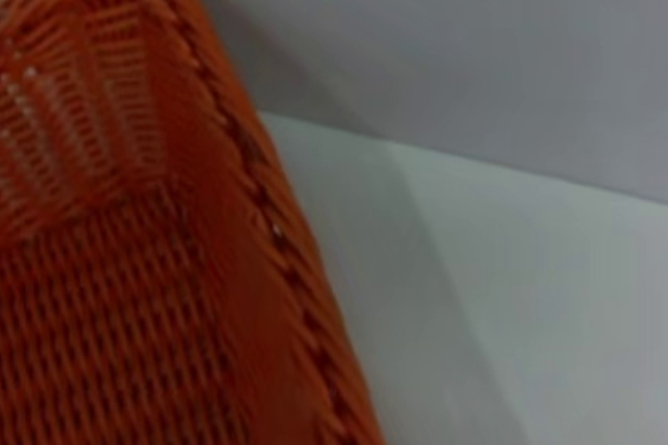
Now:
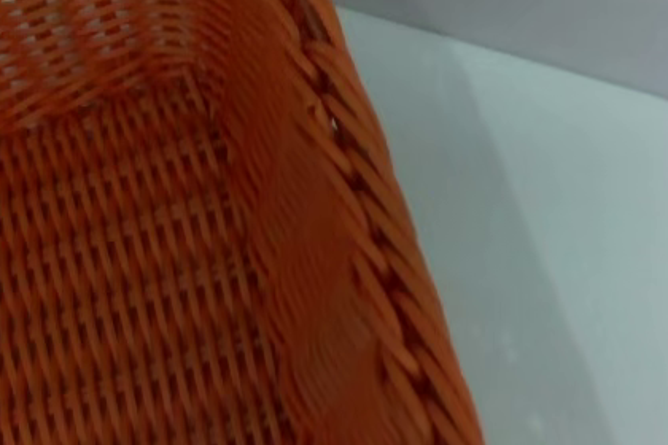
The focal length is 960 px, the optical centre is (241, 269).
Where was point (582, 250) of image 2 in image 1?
[512, 319]
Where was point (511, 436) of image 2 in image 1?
out of view
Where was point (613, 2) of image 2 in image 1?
[511, 108]
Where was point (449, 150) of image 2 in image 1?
[392, 237]
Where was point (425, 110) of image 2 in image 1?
[370, 204]
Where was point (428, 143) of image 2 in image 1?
[374, 233]
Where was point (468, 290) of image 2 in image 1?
[415, 360]
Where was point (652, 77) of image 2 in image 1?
[559, 165]
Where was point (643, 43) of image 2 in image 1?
[543, 139]
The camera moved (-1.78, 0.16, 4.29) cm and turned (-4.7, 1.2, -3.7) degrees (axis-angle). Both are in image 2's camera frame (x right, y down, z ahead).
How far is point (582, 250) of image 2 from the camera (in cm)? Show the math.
Same point in image 1: (512, 319)
Lens distortion: small
Corrected for the turn = (512, 319) rotated by (4.7, -1.2, 3.7) degrees = (489, 257)
Shift in x = 489 - 582 = -93 px
Pixels from centre = 489 - 241 = 248 px
Depth = (focal length * move right - pixels from centre * move ahead) / shift = (960 * (-1.78) - 248 * 4.29) / (-93) = (-1708.8 - 1063.92) / (-93) = -2772.72 / (-93) = 29.8 cm
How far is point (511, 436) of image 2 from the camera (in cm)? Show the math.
Same point in image 1: out of view, so can't triangulate
Depth by eye ≈ 28.8 cm
